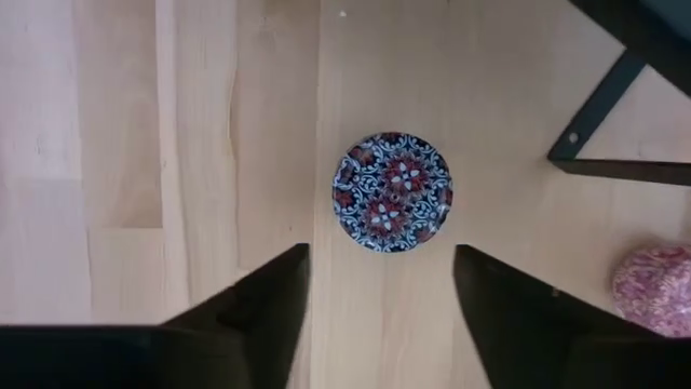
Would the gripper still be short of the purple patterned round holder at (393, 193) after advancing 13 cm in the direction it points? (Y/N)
N.
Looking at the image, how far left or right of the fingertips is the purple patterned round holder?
My estimate is 1.2 cm to the right.
